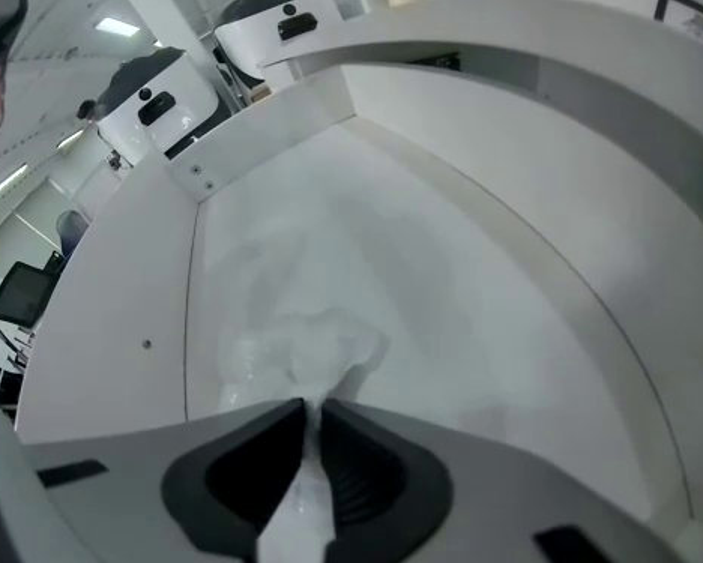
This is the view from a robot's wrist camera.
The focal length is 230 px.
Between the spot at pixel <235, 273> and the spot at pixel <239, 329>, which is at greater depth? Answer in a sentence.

Looking at the spot at pixel <235, 273> and the spot at pixel <239, 329>, the one further back is the spot at pixel <235, 273>.

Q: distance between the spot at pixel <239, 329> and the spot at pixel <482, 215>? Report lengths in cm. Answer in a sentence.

Measured point to point, the spot at pixel <239, 329> and the spot at pixel <482, 215> are 20.5 cm apart.

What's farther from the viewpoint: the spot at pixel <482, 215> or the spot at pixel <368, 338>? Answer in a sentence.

Between the spot at pixel <482, 215> and the spot at pixel <368, 338>, the object deeper in the scene is the spot at pixel <482, 215>.

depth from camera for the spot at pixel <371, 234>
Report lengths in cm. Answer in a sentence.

The spot at pixel <371, 234> sits 17.5 cm from the camera.

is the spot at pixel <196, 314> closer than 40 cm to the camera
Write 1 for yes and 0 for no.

1

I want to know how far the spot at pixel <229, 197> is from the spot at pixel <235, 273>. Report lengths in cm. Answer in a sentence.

Taking depth into account, the spot at pixel <229, 197> and the spot at pixel <235, 273> are 15.6 cm apart.

